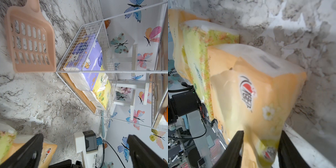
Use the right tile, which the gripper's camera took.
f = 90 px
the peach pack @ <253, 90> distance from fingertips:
0.057 meters
